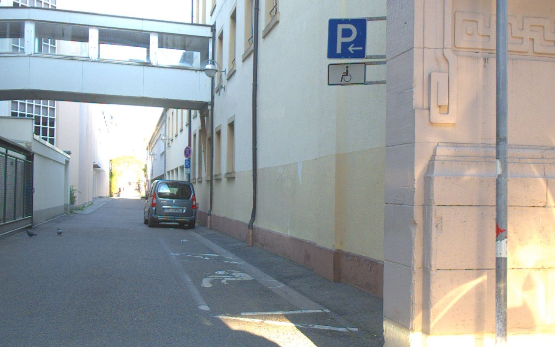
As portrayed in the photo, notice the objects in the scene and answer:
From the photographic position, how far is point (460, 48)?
350cm

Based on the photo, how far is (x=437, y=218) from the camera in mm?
3415

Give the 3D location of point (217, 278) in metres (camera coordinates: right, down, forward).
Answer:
(-0.90, 1.50, 8.86)

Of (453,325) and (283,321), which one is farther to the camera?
(283,321)

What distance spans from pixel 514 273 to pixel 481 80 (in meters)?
1.09

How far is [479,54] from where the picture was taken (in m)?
3.52

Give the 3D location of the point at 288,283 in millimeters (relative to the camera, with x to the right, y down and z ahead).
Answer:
(165, 1505, 8504)

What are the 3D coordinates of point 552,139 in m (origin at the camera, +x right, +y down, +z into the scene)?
(1.67, -0.19, 3.66)

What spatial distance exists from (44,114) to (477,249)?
36.5 m

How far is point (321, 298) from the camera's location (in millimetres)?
7238

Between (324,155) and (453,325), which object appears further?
(324,155)

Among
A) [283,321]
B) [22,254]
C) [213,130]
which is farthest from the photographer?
[213,130]

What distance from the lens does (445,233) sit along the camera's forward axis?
11.0ft

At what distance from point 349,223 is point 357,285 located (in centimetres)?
85

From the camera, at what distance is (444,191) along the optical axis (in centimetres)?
339

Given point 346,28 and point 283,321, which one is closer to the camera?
point 283,321

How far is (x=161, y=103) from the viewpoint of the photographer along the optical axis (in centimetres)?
2264

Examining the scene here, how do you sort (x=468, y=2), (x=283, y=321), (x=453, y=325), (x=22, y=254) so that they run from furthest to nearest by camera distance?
1. (x=22, y=254)
2. (x=283, y=321)
3. (x=468, y=2)
4. (x=453, y=325)

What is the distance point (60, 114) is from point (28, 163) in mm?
19185

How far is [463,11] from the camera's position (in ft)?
11.5

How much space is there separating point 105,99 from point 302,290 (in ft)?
52.6

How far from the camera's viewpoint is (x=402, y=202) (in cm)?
371

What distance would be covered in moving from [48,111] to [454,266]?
120ft
